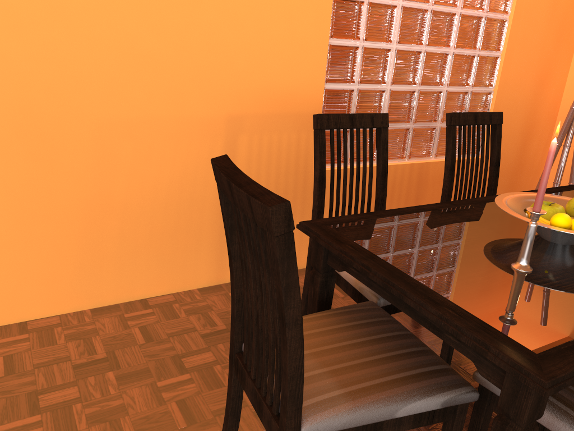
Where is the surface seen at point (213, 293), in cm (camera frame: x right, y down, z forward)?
(-30, 32, 204)

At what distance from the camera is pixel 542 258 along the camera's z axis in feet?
3.77

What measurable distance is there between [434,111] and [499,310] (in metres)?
1.71

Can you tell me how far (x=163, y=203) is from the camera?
187 cm

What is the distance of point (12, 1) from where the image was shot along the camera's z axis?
56.3 inches

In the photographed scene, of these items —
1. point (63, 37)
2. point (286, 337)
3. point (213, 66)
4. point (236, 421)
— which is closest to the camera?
point (286, 337)

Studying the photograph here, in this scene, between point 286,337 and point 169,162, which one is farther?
point 169,162

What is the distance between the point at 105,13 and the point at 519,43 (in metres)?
2.04

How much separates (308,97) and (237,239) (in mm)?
1208

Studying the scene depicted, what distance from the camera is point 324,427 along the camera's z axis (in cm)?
85

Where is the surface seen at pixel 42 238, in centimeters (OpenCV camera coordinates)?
(-83, 8, 169)

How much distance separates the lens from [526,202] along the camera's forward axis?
1.36 meters

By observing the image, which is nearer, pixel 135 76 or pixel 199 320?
pixel 135 76

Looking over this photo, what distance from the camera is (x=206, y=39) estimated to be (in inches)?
68.7

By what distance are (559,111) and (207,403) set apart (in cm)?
261

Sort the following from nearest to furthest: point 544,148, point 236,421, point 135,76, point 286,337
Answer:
1. point 286,337
2. point 236,421
3. point 135,76
4. point 544,148

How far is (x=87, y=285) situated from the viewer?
5.99 ft

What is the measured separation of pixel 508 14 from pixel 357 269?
2.01 meters

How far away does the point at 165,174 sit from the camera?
6.02 feet

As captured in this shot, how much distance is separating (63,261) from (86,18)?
817 millimetres

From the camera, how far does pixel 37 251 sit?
1.70 metres

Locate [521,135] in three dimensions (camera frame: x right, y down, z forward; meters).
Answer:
(1.33, -0.45, 2.81)

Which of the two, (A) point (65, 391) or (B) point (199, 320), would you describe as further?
(B) point (199, 320)
